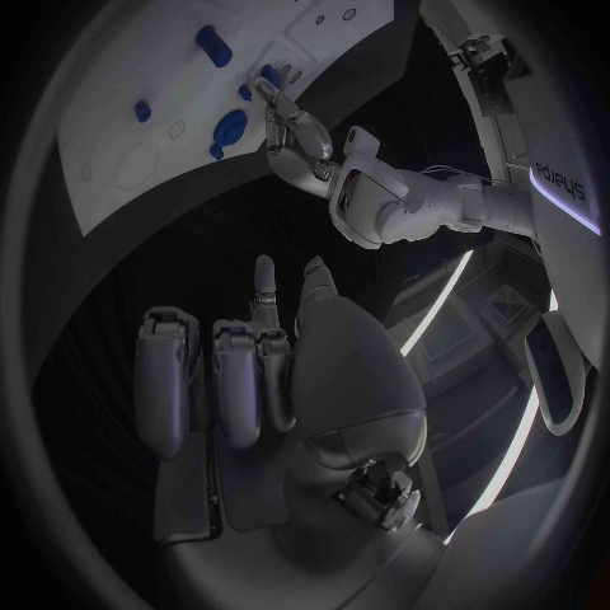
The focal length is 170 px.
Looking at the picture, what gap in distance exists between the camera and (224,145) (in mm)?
225

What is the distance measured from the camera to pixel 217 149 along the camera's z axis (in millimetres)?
227

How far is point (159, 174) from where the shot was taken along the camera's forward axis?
177mm

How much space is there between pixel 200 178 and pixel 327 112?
0.409 metres

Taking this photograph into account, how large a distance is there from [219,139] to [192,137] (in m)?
0.046

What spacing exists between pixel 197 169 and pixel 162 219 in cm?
11.9

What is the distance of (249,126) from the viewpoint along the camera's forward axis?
9.82 inches

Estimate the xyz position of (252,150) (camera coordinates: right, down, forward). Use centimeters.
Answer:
(-11.7, -30.1, 34.7)

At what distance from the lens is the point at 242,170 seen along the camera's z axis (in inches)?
16.38

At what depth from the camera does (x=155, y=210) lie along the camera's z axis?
0.782ft

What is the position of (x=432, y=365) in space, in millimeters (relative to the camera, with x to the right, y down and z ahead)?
(1854, 689, 1904)

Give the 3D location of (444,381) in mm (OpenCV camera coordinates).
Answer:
(1972, 856, 1751)

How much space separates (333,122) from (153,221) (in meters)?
0.645

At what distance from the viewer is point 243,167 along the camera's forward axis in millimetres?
400

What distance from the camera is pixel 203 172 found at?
279mm

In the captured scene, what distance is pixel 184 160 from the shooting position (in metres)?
0.200

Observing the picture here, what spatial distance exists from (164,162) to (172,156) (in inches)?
0.50
